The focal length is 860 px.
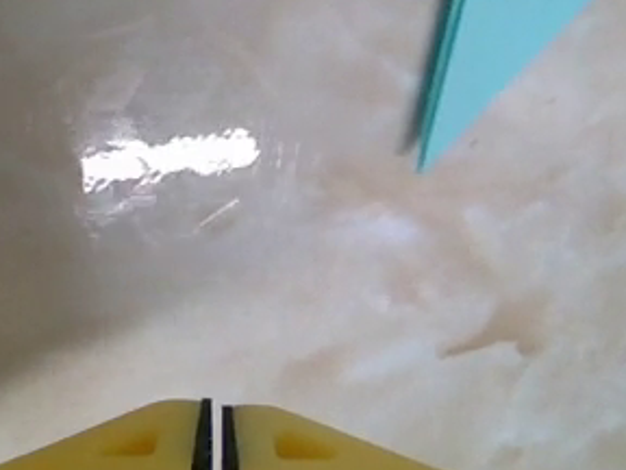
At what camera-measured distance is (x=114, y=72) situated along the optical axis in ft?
0.298

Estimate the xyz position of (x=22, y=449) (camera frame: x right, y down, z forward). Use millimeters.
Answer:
(-36, 27, 107)

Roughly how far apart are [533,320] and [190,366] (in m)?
0.072

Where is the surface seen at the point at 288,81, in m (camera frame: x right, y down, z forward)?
(-0.003, -0.019, 0.105)

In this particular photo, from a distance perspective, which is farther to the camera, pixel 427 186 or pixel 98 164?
pixel 427 186

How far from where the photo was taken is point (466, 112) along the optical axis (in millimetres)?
127

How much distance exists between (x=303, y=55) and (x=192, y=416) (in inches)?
1.79

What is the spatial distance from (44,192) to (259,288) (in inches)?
1.43

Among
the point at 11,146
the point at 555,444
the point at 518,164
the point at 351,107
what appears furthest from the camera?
the point at 555,444

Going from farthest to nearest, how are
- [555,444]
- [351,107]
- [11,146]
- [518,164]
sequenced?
[555,444] > [518,164] > [351,107] > [11,146]

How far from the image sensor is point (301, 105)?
0.108 metres

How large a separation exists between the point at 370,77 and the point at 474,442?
84mm

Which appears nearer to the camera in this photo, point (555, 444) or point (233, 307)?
point (233, 307)

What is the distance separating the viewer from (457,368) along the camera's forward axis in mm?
155

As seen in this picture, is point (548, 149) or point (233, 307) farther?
point (548, 149)

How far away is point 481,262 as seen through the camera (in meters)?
0.146

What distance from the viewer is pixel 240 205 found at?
0.110 meters

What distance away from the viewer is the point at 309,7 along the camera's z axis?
0.102 m

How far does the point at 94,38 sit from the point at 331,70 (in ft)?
0.109

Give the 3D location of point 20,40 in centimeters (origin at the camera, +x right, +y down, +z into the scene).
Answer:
(-3.0, -2.0, 8.3)

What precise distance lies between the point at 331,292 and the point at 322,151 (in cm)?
2.3

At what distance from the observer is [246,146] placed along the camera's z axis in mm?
106

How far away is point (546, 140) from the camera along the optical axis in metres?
0.142
